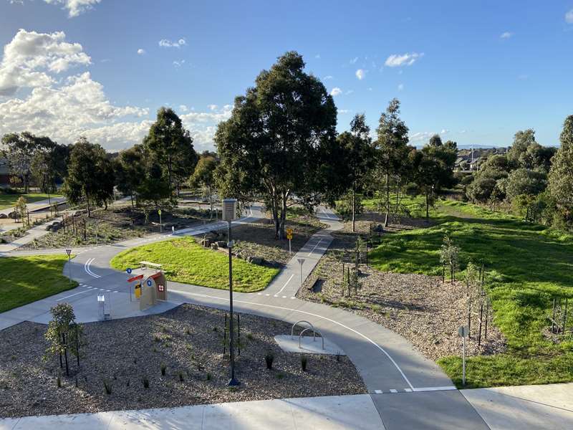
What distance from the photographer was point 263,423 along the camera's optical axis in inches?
411

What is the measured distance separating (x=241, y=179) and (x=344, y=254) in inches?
388

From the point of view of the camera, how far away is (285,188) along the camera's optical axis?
107 ft

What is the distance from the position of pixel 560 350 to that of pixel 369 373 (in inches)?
285

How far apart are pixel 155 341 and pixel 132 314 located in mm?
3773

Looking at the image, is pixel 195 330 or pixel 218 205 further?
pixel 218 205

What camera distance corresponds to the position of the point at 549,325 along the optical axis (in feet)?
51.4

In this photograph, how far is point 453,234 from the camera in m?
30.6

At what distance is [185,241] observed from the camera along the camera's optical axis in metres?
33.1

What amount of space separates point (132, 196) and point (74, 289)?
28.5m

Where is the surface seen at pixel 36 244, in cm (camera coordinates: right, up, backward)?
(-2273, -263, -3466)

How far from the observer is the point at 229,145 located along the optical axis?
3022 centimetres

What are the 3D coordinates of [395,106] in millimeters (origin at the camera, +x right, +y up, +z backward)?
(9758, 9694, -34094)

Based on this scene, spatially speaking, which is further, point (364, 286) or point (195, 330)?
point (364, 286)

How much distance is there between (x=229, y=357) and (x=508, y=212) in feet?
139

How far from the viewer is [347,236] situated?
35.1 metres

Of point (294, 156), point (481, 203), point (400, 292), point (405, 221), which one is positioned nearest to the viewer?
point (400, 292)

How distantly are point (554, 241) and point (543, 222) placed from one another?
26.2 ft

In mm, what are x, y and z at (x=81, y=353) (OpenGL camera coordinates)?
(-7725, -5217, -14367)

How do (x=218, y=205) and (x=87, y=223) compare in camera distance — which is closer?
(x=87, y=223)

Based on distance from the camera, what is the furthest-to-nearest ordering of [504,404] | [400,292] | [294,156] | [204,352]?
[294,156] → [400,292] → [204,352] → [504,404]

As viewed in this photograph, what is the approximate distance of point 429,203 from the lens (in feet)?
138

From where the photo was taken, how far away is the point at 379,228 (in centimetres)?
3669
